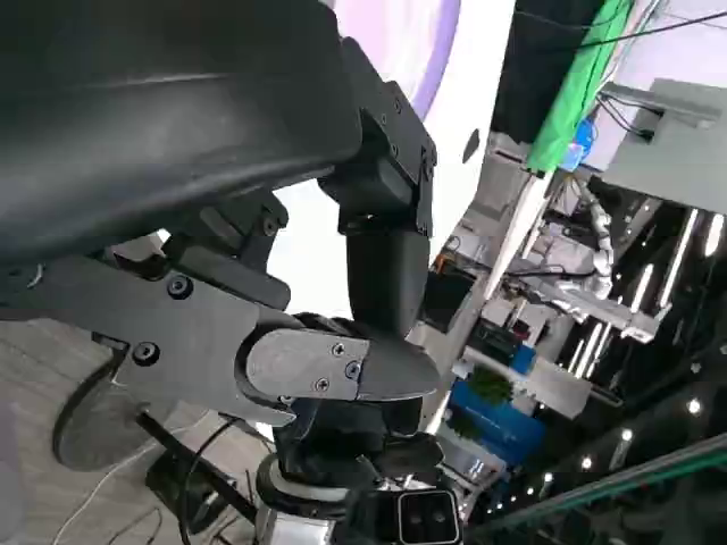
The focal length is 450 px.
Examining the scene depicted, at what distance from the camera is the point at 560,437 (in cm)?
484.8

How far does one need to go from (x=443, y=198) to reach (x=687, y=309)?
469.5 cm

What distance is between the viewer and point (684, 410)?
356.2 cm

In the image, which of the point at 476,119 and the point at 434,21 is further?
the point at 476,119

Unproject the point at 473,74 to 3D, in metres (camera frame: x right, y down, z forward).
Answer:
(0.128, -0.248, 0.549)

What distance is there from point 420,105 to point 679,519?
3.771m

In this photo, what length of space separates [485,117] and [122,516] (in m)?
1.610

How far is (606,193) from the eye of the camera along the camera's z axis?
2.674 metres

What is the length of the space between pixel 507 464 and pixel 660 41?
4.422m

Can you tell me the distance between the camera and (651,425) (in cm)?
385.1

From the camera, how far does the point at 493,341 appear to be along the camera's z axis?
513.5 cm

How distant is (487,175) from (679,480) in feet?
10.589

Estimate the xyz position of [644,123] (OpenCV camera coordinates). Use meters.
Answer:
(0.897, -0.496, 1.444)

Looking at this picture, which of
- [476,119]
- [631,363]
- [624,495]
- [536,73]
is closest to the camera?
[476,119]

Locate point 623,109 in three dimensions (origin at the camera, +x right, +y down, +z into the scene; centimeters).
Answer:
(90.9, -59.4, 158.7)

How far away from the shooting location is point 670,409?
3.686 metres

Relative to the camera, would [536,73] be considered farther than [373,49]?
Yes

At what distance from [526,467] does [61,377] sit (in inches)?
196.73

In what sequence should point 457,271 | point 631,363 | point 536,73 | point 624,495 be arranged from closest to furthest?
point 536,73 < point 457,271 < point 624,495 < point 631,363

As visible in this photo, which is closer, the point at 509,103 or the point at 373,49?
the point at 373,49

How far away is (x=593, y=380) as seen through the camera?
15.862 feet

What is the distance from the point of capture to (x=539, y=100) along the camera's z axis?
0.941m

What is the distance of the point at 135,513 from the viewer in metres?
1.496
